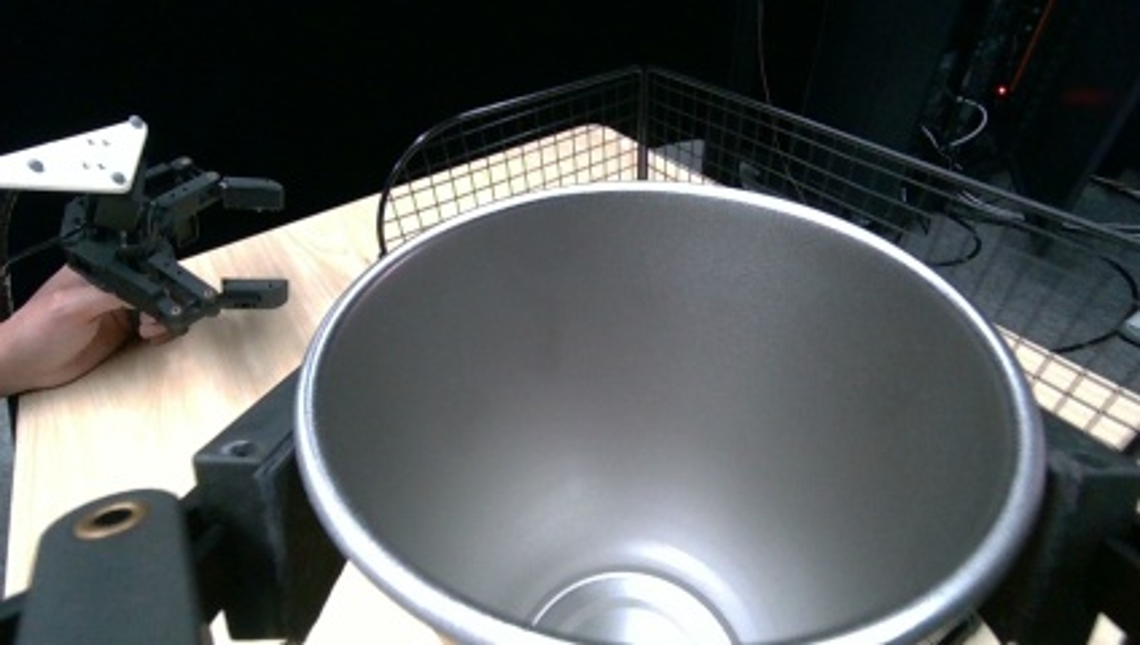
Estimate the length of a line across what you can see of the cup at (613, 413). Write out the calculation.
Actual size ≈ 8.3 cm
Opposite edges: (297, 413), (1039, 413)
Size in the image = 1039 - 297 = 742 px
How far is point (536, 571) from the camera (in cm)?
12.4
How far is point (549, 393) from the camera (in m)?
0.121
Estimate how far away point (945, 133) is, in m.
1.597
